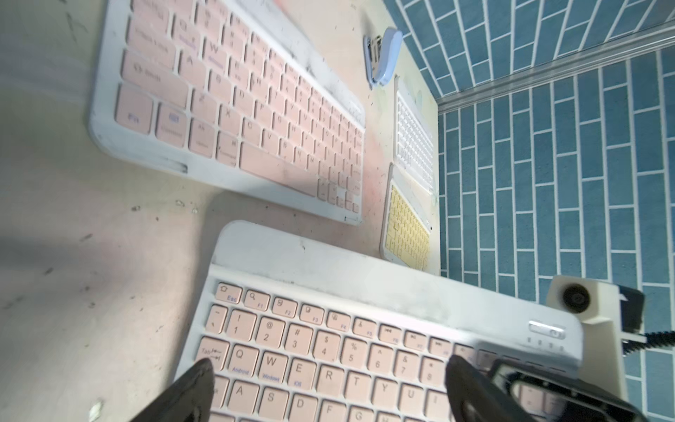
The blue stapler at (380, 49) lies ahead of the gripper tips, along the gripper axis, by 12in.
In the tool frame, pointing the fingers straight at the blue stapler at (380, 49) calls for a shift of 3in to the right and 6in up.
